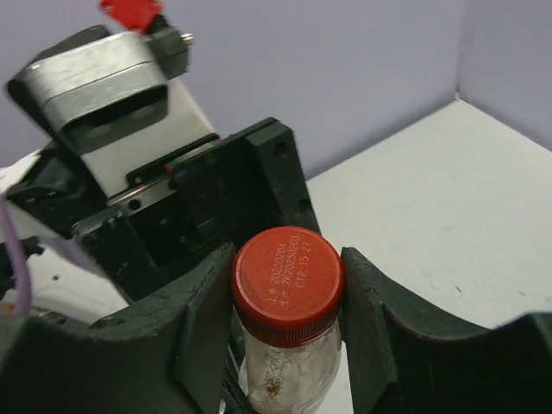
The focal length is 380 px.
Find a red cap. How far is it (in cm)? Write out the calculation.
Position in the image: (288, 266)
Edge pixels: (288, 227), (288, 347)
Apparent size = 347 - 227 = 120 px
Actual size ≈ 4.1 cm
Distance from the camera = focal length × actual size / apparent size = 380 × 4.1 / 120 = 13.0 cm
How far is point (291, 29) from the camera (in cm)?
64.5
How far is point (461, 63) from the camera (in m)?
0.867
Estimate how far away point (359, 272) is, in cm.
11.2
